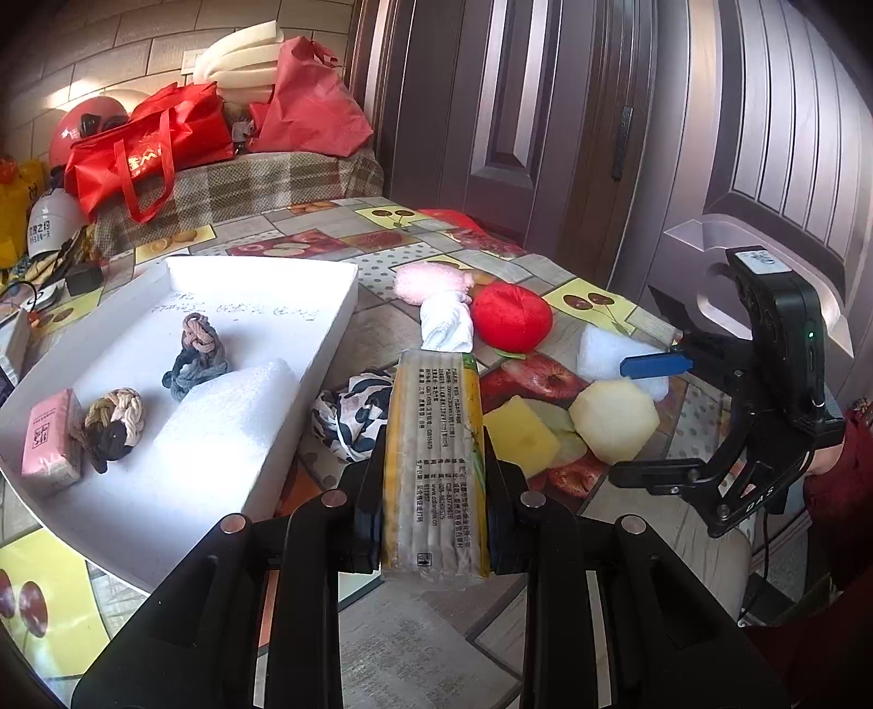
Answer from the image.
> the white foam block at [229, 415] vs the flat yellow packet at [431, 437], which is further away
The white foam block
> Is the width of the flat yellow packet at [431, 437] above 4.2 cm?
No
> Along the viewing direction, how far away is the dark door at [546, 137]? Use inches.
24.6 in
